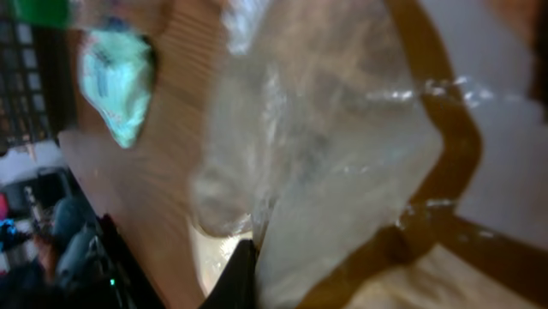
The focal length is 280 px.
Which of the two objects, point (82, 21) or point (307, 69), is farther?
point (82, 21)

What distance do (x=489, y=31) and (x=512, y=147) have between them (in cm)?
3.3

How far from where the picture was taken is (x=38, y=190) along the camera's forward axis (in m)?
2.610

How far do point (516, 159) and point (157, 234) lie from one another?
325 millimetres

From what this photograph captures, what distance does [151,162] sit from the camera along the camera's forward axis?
28.8 centimetres

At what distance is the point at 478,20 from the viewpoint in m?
0.078

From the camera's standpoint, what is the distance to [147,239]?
350 millimetres

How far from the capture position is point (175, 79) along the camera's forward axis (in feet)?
0.719

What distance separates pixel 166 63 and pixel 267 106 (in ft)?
0.405

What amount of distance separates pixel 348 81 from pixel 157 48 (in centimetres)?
18.5

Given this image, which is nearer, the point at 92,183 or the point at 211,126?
the point at 211,126

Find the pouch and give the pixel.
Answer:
[342, 172]

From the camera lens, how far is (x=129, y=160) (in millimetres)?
340

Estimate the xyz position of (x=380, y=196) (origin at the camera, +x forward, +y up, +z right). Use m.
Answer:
(0.102, -0.016, 0.040)

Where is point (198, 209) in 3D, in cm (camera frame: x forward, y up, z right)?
(22.6, -4.6, -6.0)

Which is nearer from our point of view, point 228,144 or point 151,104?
point 228,144

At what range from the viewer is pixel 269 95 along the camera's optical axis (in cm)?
14.7

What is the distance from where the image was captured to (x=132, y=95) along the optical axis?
23.8 centimetres
